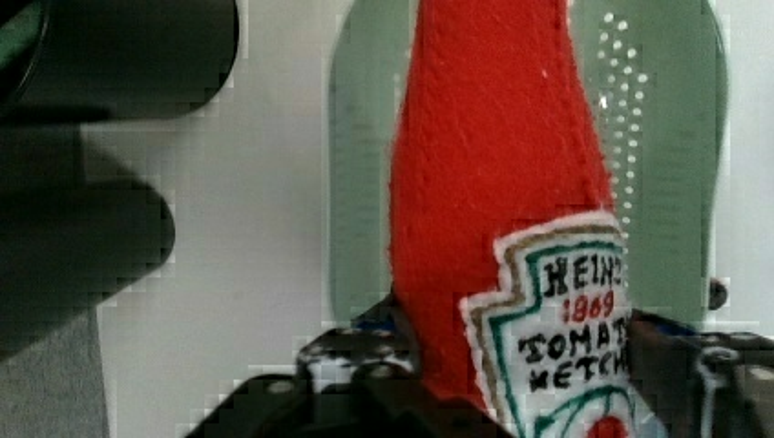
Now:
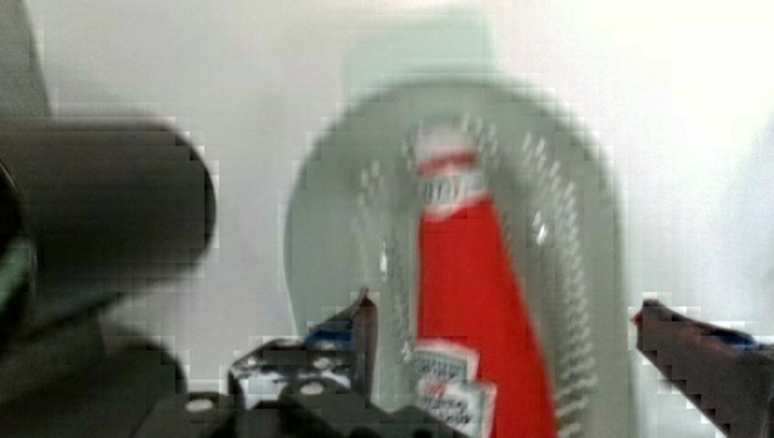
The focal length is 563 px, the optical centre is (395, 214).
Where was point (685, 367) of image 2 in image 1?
on the gripper
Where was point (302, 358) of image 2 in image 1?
on the gripper
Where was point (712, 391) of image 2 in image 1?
on the gripper
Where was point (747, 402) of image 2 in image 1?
on the gripper
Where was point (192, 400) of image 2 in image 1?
on the gripper
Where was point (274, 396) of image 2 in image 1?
on the gripper
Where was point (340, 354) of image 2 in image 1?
on the gripper
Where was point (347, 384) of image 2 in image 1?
on the gripper
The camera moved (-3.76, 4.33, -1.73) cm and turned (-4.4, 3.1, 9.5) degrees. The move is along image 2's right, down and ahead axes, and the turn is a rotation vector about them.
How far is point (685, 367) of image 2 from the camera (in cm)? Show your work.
In image 1: it moves with the camera, so can't triangulate
Estimated depth ≈ 14.6 cm
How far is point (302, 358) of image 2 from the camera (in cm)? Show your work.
In image 1: it moves with the camera, so can't triangulate
Estimated depth ≈ 11.7 cm
